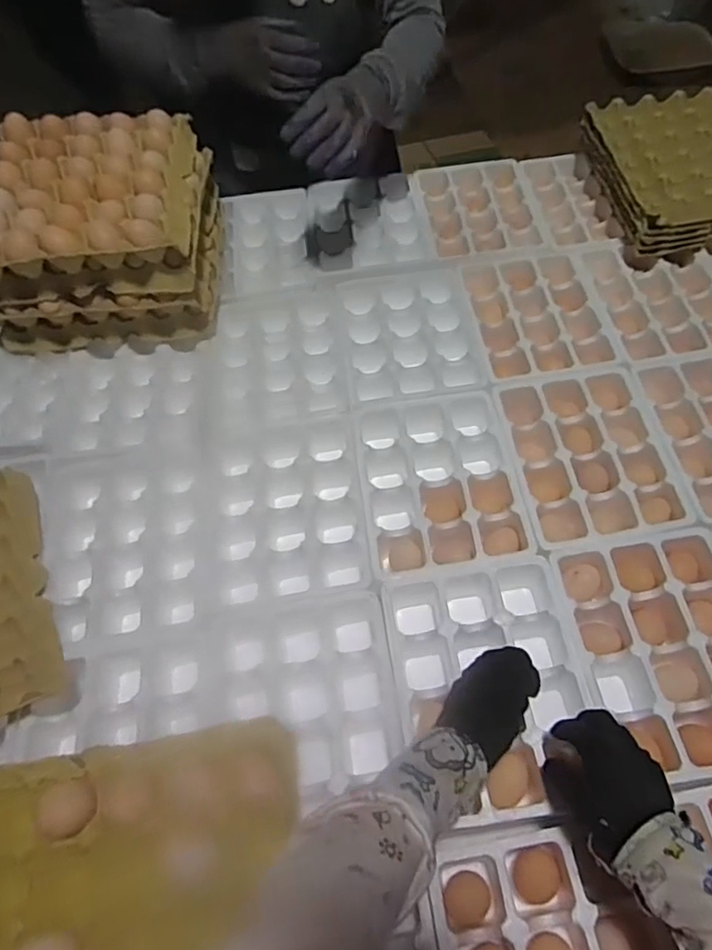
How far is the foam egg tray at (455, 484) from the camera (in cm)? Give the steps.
Endpoints: (428, 401), (457, 564)
Actual size ≈ 20.4 cm
Apparent size = √((457 − 428)² + (564 − 401)²) = 166 px
Focal length ≈ 620 px
Depth = focal length × actual size ÷ apparent size = 620 × 20.4 ÷ 166 = 76.2 cm
